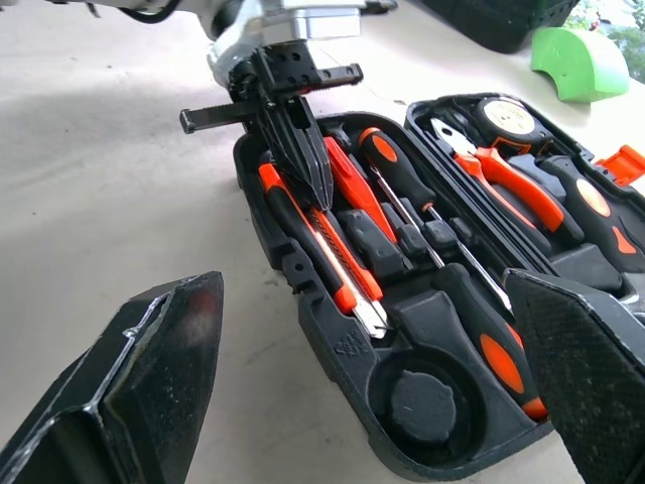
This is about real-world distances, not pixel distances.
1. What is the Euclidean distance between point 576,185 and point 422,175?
roughly 116mm
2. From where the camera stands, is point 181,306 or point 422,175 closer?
point 181,306
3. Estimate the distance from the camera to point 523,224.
Its depth is about 265mm.
